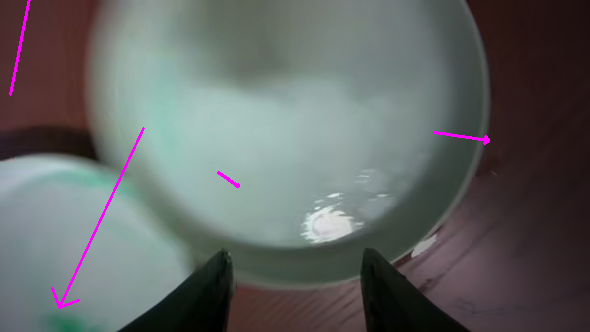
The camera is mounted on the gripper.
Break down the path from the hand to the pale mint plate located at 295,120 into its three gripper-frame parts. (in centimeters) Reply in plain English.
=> Roughly 0.1 cm to the right, 2.5 cm up and 8.7 cm forward.
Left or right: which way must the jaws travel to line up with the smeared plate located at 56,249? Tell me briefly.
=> Left, that's it.
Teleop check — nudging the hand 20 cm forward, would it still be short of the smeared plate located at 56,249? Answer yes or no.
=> No
